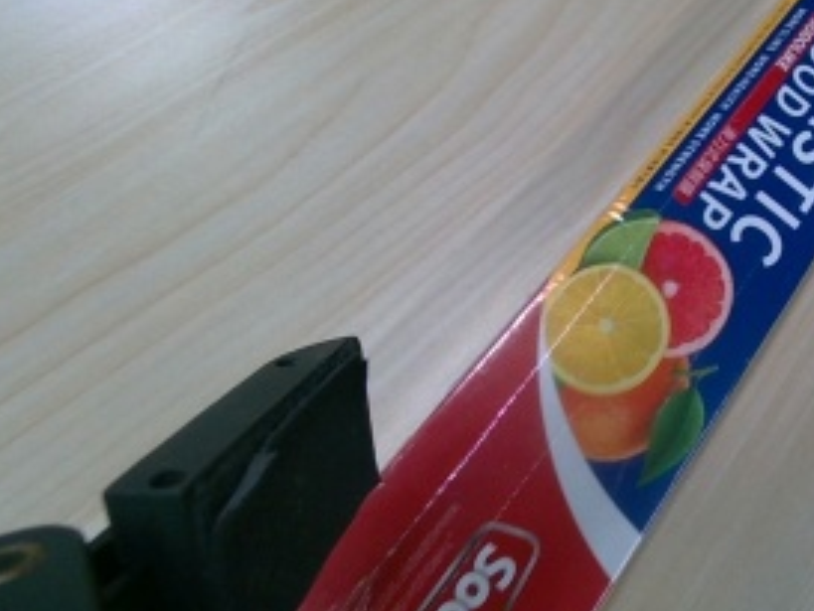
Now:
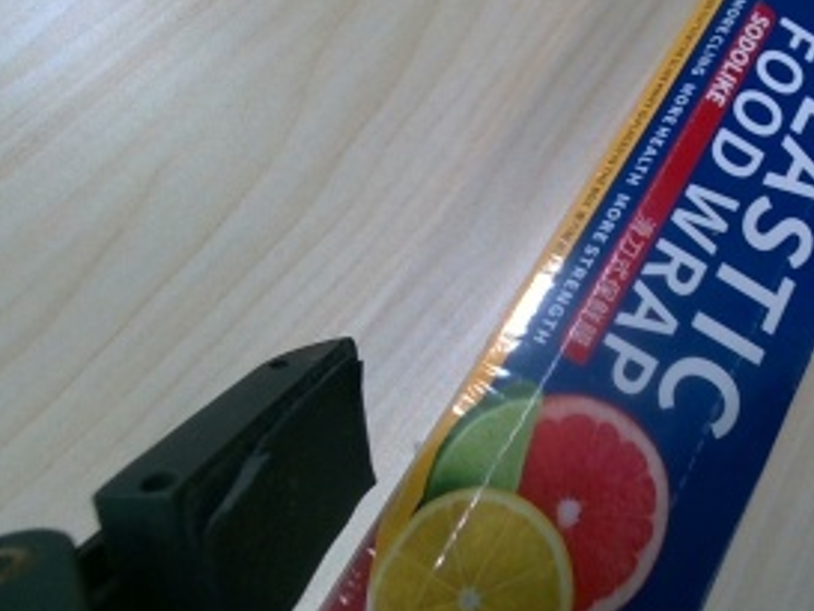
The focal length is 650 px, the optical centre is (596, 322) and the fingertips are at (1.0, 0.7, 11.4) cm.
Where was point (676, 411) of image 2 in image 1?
[741, 245]
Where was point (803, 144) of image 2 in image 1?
out of view
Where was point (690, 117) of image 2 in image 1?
[764, 74]
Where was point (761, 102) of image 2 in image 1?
[811, 74]
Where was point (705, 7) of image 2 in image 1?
[778, 11]
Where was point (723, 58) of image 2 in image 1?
[788, 42]
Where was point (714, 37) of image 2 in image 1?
[783, 29]
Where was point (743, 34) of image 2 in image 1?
[803, 30]
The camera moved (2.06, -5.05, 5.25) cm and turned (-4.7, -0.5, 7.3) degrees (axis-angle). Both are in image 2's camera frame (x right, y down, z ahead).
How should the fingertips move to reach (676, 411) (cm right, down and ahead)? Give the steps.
Same point in image 1: (741, 245)
Lens distortion: small
Corrected for the turn = (741, 245) rotated by (4.7, 0.5, -7.3) degrees = (735, 172)
Shift in y = 172 - 411 = -239 px
Pixels from centre = 172 - 322 = -150 px
Depth = (focal length × move down - pixels from centre × move ahead) / shift = (650 × (-5.05) - (-150) × 5.25) / (-239) = (-3282.5 - (-787.5)) / (-239) = -2495 / (-239) = 10.4 cm
Right of the camera = (x - centre x) × depth / focal length = (676 - 596) × 10.4 / 650 = 1.3 cm
Down from the camera = (y - centre y) × depth / focal length = (411 - 322) × 10.4 / 650 = 1.4 cm
Offset = (right, down, depth) - fingertips = (1.3, 1.4, 10.4) - (1.0, 0.7, 11.4) = (0.3, 0.7, -1.0) cm
Between the fingers? yes
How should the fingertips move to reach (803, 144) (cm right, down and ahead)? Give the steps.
Same point in image 1: out of view, so can't triangulate
Depth ≈ 12.2 cm
Right of the camera = (x - centre x) × depth / focal length = (803 - 596) × 12.2 / 650 = 3.9 cm
Down from the camera = (y - centre y) × depth / focal length = (144 - 322) × 12.2 / 650 = -3.3 cm
Offset = (right, down, depth) - fingertips = (3.9, -3.3, 12.2) - (1.0, 0.7, 11.4) = (2.9, -4.0, 0.8) cm
Between the fingers? no
